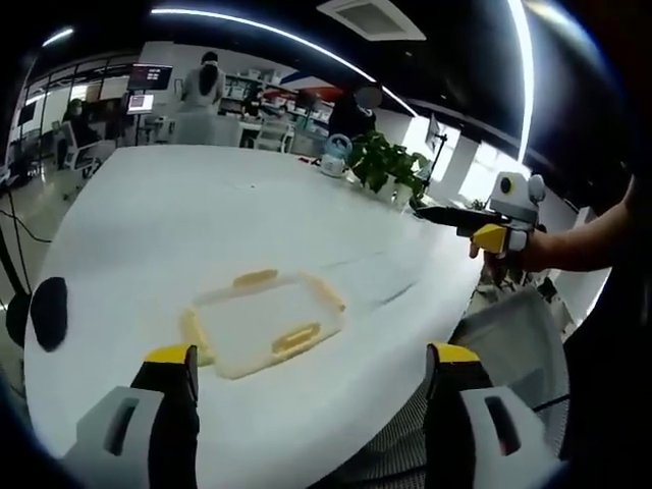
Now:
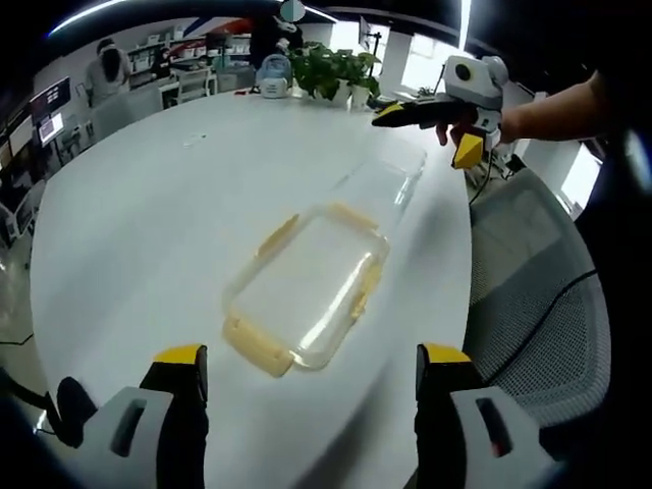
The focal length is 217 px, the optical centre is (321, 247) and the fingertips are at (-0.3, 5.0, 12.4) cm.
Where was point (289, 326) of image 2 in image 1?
[224, 341]
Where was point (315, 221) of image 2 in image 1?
[295, 285]
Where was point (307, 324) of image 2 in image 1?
[237, 346]
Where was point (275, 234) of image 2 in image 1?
[251, 275]
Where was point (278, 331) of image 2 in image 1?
[215, 339]
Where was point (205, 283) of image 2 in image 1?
[187, 285]
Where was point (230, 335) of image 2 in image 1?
[182, 321]
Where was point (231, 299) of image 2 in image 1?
[198, 306]
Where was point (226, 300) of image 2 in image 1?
[194, 301]
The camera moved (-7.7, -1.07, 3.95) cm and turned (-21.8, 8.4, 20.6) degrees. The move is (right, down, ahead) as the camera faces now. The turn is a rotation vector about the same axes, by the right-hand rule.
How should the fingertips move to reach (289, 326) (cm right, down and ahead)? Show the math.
Match in image 1: (224, 341)
Lens distortion: too large to triangulate
Depth by eye ≈ 17.4 cm
Right of the camera ≈ -2.7 cm
Down from the camera ≈ 6.7 cm
Offset = (right, down, depth) - fingertips = (-2.7, 6.7, 17.4) - (-0.3, 5.0, 12.4) = (-2.4, 1.7, 5.0) cm
Is that point where the fingertips would close? no
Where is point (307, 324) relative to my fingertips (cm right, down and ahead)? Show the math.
Match in image 1: (237, 346)
Lens distortion: noticeable, but triangulation still works here
Corrected for the turn = (237, 346) rotated by (21.8, -8.4, -20.6) degrees = (235, 288)
Shift in x = 235 - 307 = -72 px
Pixels from centre = 235 - 321 = -86 px
Depth = (focal length × move right - pixels from centre × move ahead) / shift = (217 × (-7.7) - (-86) × 3.95) / (-72) = (-1670.9 - (-339.7)) / (-72) = -1331.2 / (-72) = 18.5 cm
Right of the camera ≈ -1.3 cm
Down from the camera ≈ 6.9 cm
Offset = (right, down, depth) - fingertips = (-1.3, 6.9, 18.5) - (-0.3, 5.0, 12.4) = (-1.0, 1.9, 6.1) cm
Is that point where the fingertips would close? no
